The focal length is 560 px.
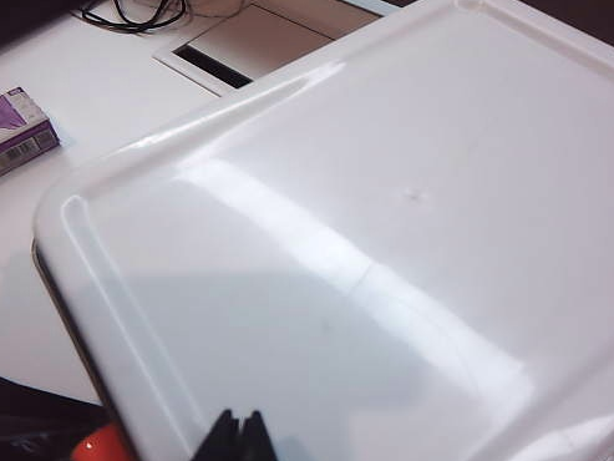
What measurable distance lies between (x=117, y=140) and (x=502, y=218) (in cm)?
33.5

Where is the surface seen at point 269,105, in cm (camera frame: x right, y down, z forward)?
(-1.1, -3.7, 16.6)

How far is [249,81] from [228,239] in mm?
322

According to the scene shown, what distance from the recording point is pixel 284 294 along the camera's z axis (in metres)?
0.127

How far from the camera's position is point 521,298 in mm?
122

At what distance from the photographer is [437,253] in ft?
0.428

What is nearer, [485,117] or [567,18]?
[485,117]

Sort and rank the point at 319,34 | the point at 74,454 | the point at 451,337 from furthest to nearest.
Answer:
the point at 319,34 → the point at 74,454 → the point at 451,337

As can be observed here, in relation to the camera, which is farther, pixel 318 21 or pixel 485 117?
pixel 318 21

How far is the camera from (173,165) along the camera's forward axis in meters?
0.154

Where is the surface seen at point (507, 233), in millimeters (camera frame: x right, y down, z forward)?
(46, 1, 133)

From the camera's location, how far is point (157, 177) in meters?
0.151

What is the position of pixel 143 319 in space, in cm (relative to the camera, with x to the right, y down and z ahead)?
(-3.6, 2.0, 12.5)

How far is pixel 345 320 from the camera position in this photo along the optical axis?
122 mm

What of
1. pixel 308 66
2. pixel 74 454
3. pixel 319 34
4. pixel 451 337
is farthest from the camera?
pixel 319 34

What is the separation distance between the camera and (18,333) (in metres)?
0.315

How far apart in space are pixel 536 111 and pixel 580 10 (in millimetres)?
228

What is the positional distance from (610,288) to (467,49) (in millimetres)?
89

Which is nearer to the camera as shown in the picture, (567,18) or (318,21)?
(567,18)

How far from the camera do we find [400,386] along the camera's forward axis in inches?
4.43

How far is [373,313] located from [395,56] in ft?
0.301

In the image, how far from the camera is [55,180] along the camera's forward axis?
38.9cm
